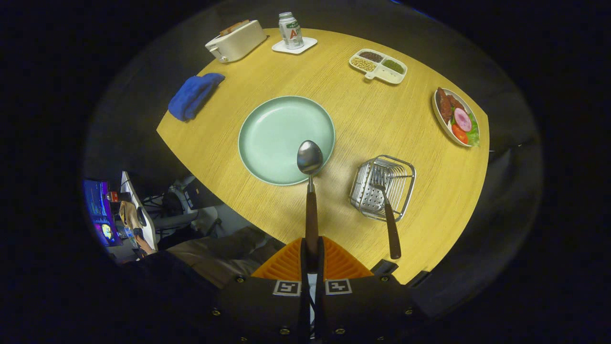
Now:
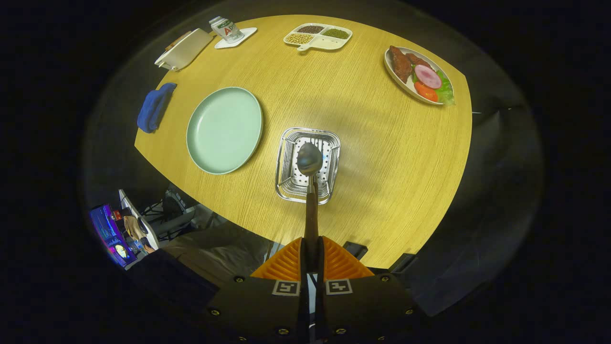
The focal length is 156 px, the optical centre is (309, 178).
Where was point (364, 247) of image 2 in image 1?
[395, 265]
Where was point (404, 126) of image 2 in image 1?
[441, 163]
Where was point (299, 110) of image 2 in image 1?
[365, 136]
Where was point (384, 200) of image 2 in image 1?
[419, 225]
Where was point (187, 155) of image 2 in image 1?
[230, 157]
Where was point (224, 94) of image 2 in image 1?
[290, 101]
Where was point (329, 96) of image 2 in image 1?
[390, 129]
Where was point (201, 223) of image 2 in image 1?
[201, 227]
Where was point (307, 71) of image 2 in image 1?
[372, 101]
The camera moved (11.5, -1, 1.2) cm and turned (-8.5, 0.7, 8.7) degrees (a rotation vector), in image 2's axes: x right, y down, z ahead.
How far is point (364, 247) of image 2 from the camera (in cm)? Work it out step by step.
In image 1: (395, 265)
Lens distortion: too large to triangulate
Depth: about 30.9 cm
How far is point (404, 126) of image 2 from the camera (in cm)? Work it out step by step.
In image 1: (441, 163)
Lens distortion: too large to triangulate
Depth: about 26.7 cm
